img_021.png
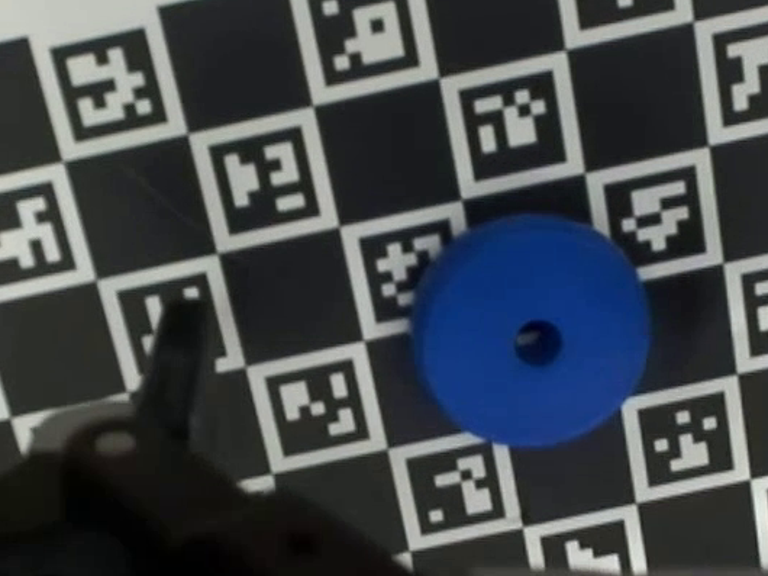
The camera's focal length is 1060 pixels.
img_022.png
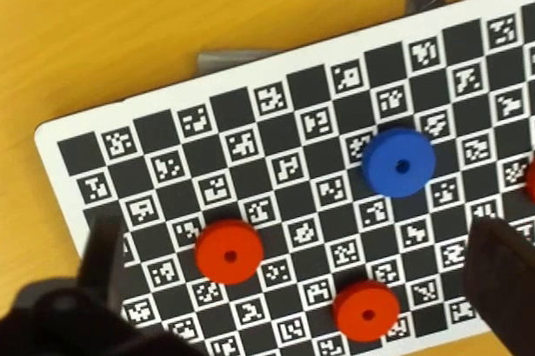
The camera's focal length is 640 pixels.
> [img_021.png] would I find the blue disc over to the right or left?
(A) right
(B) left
A
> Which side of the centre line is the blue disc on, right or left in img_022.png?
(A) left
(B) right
B
